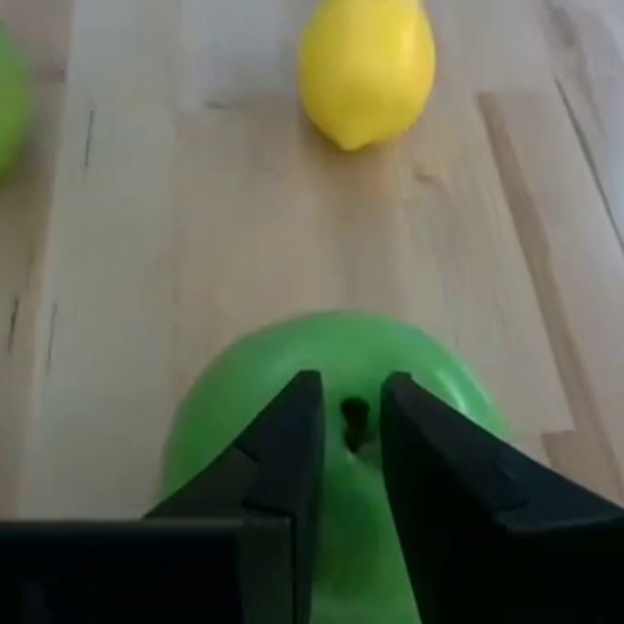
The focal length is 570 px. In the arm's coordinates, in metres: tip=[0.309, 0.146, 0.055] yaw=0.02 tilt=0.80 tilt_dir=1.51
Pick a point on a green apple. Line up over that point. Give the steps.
Green apple: pixel (338, 375)
Where the gripper would land: (363, 413)
Gap right in the image ≈ -0.005 m
Gap up in the image ≈ 0.008 m
Image right, in the arm's axes = (cos(yaw), sin(yaw)) = (cos(0.02), sin(0.02)) = (1.000, 0.020)
Image up, in the arm's axes = (-sin(yaw), cos(yaw)) = (-0.020, 1.000)
Move = gap right × image right + gap up × image up = -0.005 × (1.000, 0.020) + 0.008 × (-0.020, 1.000) = (-0.005, 0.008) m
Goal = tip + move = (0.309, 0.146) + (-0.005, 0.008) = (0.304, 0.154) m
Distance to move = √((-0.005)² + 0.008²) = 0.009 m
Lined up before moving (within 0.02 m)? 0.009 < 0.02, so yes
